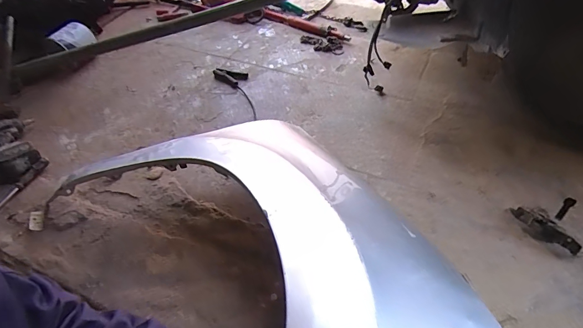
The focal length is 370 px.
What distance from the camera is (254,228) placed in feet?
3.389

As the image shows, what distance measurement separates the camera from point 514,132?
1.223 m

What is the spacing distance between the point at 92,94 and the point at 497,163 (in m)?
1.614

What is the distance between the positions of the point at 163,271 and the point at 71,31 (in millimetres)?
1358

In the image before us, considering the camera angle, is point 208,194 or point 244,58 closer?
point 208,194

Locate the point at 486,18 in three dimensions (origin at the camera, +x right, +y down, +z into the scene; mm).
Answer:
(557, -417, 1057)

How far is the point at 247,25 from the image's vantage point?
188.4 centimetres

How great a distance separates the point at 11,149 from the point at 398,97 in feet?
4.420

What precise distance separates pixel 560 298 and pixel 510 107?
623mm

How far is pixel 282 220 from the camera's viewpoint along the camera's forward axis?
691 millimetres

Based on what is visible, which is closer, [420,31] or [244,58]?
[420,31]

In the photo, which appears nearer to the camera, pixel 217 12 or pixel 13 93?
pixel 217 12

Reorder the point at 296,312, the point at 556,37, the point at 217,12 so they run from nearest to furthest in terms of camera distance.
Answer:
the point at 296,312
the point at 556,37
the point at 217,12

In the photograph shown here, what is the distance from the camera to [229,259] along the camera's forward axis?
97.1 cm

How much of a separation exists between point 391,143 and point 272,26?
3.206 feet

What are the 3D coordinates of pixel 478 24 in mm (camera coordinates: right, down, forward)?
(540, -402, 1069)

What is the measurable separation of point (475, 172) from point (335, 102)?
1.791 ft

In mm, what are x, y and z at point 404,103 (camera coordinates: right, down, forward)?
(419, -223, 1376)

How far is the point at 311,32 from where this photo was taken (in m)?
1.765

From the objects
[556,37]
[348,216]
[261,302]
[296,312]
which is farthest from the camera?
[556,37]

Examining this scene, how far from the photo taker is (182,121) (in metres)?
1.395

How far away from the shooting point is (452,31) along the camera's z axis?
111.6 centimetres

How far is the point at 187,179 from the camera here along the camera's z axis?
1195mm
